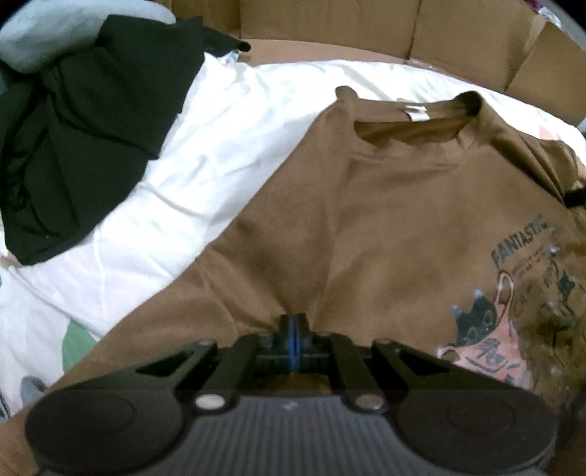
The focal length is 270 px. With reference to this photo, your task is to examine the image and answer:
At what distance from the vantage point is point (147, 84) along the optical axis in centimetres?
17.8

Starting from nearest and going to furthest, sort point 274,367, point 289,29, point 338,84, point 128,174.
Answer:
point 274,367, point 128,174, point 338,84, point 289,29

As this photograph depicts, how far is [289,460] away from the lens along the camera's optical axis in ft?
0.131

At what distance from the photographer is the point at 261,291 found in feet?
0.470

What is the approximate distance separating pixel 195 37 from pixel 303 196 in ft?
0.683

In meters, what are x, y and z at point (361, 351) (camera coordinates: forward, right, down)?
(0.088, 0.024, 0.035)

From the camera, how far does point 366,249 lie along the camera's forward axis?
6.50 inches

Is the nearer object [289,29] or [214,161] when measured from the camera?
[214,161]

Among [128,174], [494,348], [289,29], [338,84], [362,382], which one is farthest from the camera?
[289,29]

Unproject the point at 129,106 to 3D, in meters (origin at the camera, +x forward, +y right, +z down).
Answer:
(0.175, -0.135, -0.121)

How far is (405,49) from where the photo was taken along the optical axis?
33.2 centimetres

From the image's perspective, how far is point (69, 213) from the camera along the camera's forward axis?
0.548 ft

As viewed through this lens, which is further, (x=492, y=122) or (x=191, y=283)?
(x=492, y=122)

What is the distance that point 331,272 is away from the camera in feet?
0.529

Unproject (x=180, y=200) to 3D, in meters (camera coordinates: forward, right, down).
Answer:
(0.187, -0.081, -0.037)

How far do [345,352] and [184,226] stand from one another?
0.142 metres

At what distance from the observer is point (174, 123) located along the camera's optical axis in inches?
8.41

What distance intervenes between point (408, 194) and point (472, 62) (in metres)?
0.383

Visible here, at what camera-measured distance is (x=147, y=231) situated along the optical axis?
0.177 meters

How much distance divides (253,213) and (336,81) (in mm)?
200

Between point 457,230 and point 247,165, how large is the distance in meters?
0.163

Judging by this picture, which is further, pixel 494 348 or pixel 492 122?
pixel 492 122

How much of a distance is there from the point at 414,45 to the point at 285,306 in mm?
455
